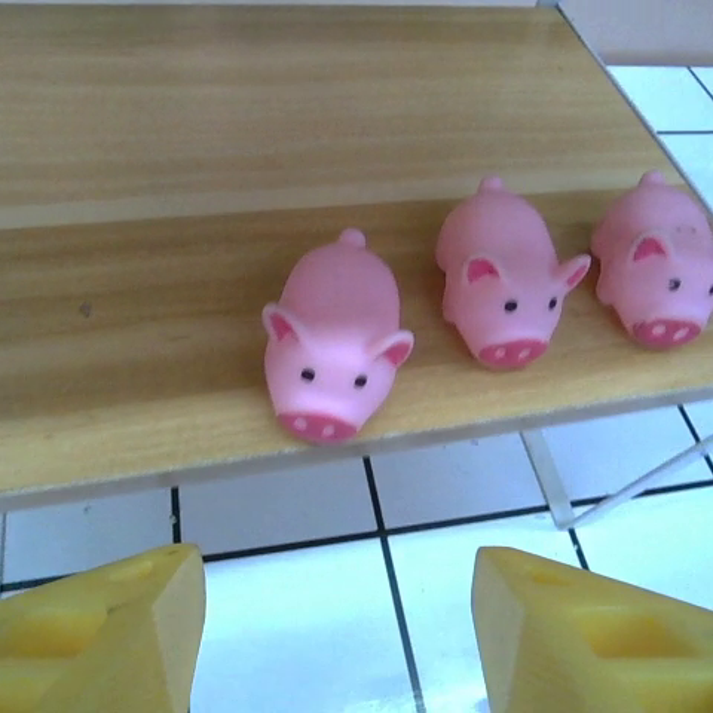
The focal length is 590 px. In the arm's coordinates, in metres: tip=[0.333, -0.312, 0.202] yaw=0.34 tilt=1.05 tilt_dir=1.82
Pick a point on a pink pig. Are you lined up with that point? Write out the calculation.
Pink pig: at (337, 348)
Spot straight below the gripper: (268, 679)
Offset right in the image ~ 0.001 m
Offset up in the image ~ 0.047 m
Image right, in the arm's axes = (cos(yaw), sin(yaw)) = (cos(0.34), sin(0.34)) = (0.943, 0.333)
Image up, in the arm's axes = (-sin(yaw), cos(yaw)) = (-0.333, 0.943)
Move = offset right * image right + offset up * image up = 0.001 * (0.943, 0.333) + 0.047 * (-0.333, 0.943) = (-0.015, 0.045) m
Target = tip + move = (0.333, -0.312) + (-0.015, 0.045) = (0.318, -0.267) m
Length of the move = sqrt((-0.015)**2 + 0.045**2) = 0.047 m
Lined up (within 0.02 m)? 0.047 >= 0.02, so no
